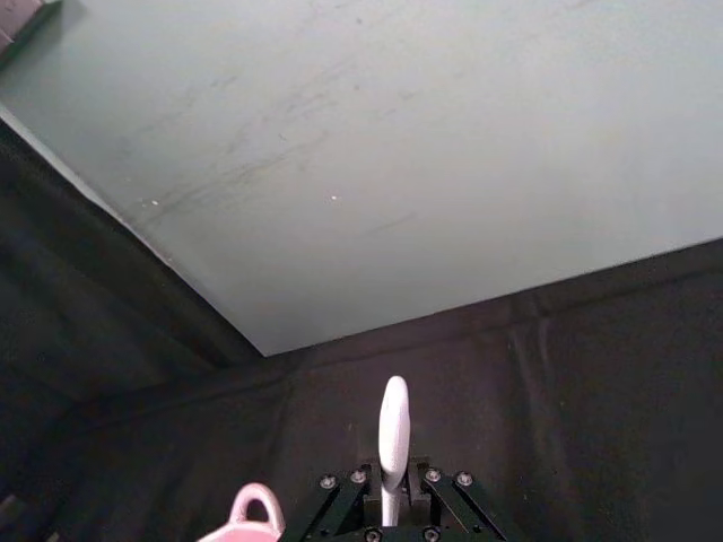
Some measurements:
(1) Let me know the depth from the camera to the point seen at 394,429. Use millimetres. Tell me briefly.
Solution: The scene depth at the point seen at 394,429 is 146mm.
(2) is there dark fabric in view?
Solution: yes, there is
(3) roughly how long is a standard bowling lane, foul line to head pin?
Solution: 60 feet, about 18.3 m
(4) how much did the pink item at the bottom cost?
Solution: can't tell from the photo
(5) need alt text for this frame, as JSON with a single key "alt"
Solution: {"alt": "Wrist camera view of a black gripper with a pale rounded object between its jaws, near a pink item with a loop, dark cloth and a light grey surface"}
